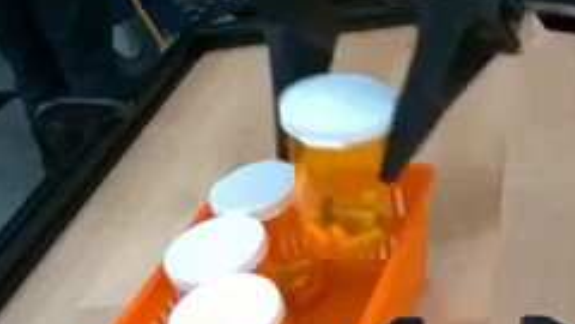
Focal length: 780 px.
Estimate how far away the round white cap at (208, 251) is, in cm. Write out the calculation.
True span ≈ 4.7 cm
Edges: (163, 266), (264, 234)
Span in the image = √((264 − 163)² + (266 − 234)²) = 106 px
Distance = focal length × true span ÷ span in the image = 780 × 4.7 ÷ 106 = 34.6 cm
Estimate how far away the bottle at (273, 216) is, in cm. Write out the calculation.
True span ≈ 7.0 cm
Edges: (238, 169), (322, 280)
Span in the image = √((322 − 238)² + (280 − 169)²) = 139 px
Distance = focal length × true span ÷ span in the image = 780 × 7.0 ÷ 139 = 39.3 cm
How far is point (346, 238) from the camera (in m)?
0.34
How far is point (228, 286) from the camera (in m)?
0.32
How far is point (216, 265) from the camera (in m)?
0.34
